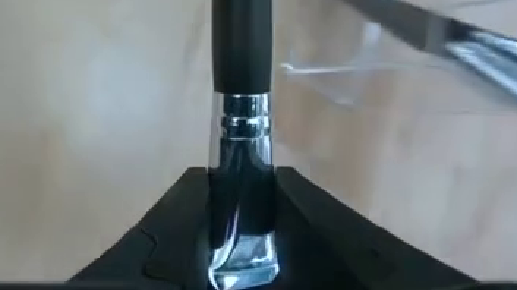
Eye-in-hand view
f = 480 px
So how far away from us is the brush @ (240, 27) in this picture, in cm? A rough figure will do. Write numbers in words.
ten centimetres

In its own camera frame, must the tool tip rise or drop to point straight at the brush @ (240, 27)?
up

